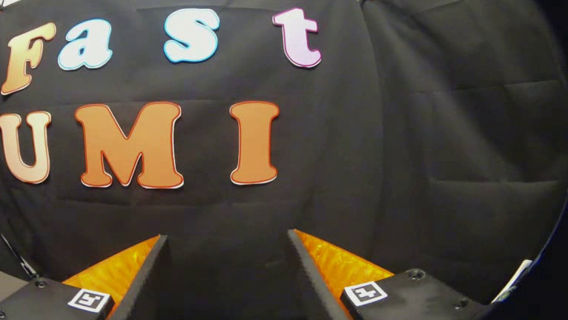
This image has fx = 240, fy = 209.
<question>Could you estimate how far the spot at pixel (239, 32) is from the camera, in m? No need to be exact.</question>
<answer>That's 0.77 metres.</answer>
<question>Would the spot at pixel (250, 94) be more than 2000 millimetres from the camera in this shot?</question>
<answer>No.</answer>
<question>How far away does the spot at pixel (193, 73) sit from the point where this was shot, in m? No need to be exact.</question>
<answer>Looks like 0.74 metres.</answer>
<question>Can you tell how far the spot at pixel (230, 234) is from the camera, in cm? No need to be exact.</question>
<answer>The camera is 87 centimetres from the spot at pixel (230, 234).</answer>
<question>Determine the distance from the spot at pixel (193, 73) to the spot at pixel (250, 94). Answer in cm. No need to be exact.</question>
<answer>It's about 22 centimetres.</answer>
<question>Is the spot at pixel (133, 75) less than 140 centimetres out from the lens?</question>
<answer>Yes.</answer>
